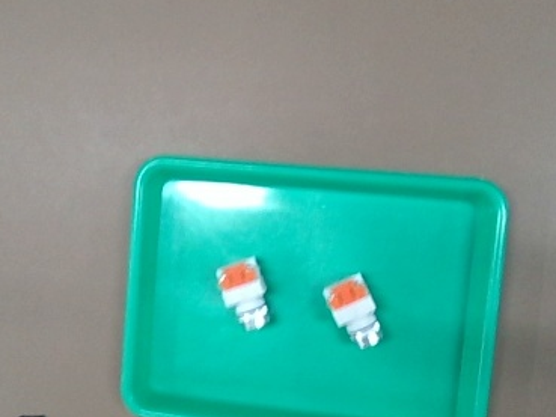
The z-distance from the camera to the point at column 391, row 70 is 54.7 cm.
The range from the camera to the point at column 240, row 33 is 56.0 cm.
Relative to the camera, the point at column 290, row 57 sits at a depth of 55.5 cm.
